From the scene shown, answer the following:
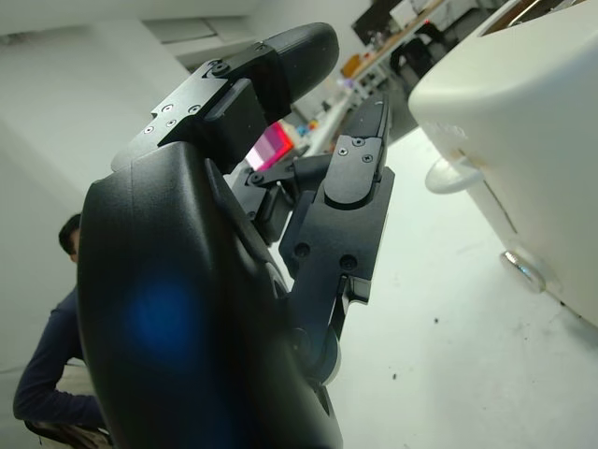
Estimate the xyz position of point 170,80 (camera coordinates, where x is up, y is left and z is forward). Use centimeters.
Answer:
(134.2, 119.9, 273.7)

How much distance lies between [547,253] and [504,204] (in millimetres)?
38

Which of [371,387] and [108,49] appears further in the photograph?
[108,49]

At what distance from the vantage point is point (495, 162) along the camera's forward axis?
0.423 ft

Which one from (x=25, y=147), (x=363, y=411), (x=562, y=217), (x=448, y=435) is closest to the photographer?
(x=562, y=217)

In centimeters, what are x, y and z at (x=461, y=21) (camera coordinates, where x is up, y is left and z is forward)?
(193.3, -167.2, 270.5)

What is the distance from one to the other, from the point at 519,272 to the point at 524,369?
0.229ft

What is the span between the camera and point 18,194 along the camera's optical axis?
165.3 centimetres

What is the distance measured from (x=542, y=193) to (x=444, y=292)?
0.572ft

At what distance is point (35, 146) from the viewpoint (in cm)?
177.7

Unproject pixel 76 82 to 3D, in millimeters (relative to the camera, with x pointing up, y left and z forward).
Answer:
(1028, 1655, 2103)

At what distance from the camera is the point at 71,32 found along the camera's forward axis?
2230 mm

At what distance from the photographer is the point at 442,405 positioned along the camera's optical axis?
0.674ft

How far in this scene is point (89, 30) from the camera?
2345 mm

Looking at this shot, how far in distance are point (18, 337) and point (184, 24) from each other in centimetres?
353.2

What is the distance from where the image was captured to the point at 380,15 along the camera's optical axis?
2.940 m

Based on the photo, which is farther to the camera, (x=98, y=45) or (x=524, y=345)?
(x=98, y=45)

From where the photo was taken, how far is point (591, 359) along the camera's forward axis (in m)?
0.162

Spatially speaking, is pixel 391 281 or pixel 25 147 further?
pixel 25 147

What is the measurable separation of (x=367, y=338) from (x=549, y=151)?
24.7 centimetres

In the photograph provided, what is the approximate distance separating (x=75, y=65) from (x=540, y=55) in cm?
295.0

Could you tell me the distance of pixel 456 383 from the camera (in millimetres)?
209

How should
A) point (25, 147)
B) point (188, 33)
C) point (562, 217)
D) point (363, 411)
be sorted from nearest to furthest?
1. point (562, 217)
2. point (363, 411)
3. point (25, 147)
4. point (188, 33)
